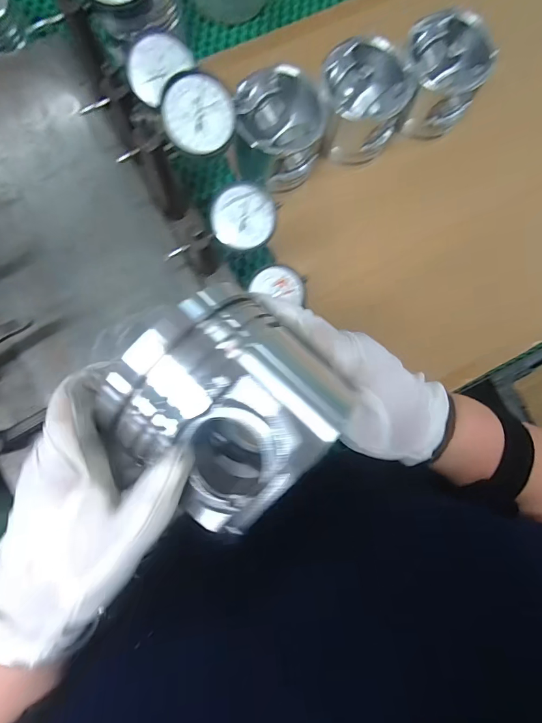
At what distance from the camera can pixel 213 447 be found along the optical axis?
21.0cm

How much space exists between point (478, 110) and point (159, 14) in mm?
499

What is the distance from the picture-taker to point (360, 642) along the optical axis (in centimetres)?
27.6

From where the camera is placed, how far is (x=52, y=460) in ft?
0.570

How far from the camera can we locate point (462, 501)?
276 millimetres

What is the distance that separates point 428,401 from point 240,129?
400 mm

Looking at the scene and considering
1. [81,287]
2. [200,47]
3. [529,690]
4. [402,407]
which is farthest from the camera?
[200,47]

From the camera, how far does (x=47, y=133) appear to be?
14.40 inches

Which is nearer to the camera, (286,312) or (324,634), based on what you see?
(286,312)

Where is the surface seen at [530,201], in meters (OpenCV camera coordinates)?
(0.388, -0.239, 0.556)

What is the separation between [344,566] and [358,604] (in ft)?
0.089

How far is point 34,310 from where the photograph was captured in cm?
35.1

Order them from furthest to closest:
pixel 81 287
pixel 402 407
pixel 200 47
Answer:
pixel 200 47
pixel 81 287
pixel 402 407

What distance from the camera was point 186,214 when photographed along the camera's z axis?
0.384 m

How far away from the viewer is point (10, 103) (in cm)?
36.1

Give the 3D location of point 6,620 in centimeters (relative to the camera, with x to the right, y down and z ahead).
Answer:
(-11.8, 11.5, 16.5)

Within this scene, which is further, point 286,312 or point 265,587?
point 265,587

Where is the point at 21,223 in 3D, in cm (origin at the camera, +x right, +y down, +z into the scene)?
(-24.1, -13.4, 36.0)

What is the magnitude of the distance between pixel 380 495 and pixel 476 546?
0.074 meters

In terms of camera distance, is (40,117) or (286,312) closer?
(286,312)

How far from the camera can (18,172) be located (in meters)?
0.361

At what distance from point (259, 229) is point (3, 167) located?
26.6 centimetres

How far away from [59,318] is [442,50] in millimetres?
596
